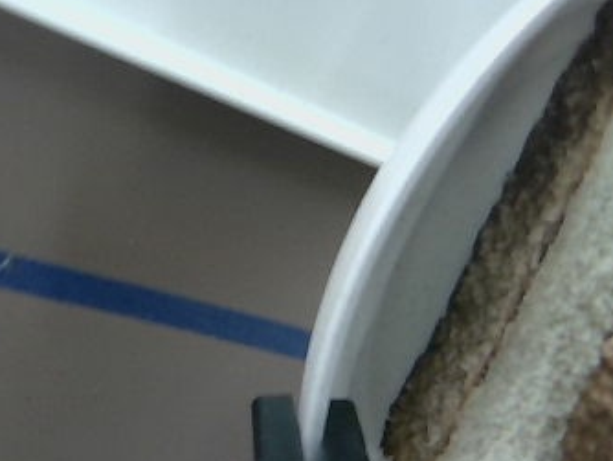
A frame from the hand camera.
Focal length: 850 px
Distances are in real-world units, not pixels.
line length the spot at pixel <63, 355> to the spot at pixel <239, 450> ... 6.9 centimetres
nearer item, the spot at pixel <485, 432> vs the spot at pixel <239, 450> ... The spot at pixel <485, 432>
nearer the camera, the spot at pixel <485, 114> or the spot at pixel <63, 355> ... The spot at pixel <485, 114>
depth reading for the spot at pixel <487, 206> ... 17.1 centimetres
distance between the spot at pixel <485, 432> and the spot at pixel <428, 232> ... 4.3 centimetres
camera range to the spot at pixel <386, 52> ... 27.0 centimetres
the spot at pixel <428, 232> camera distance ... 16.3 centimetres
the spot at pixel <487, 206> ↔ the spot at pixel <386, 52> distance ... 11.2 centimetres
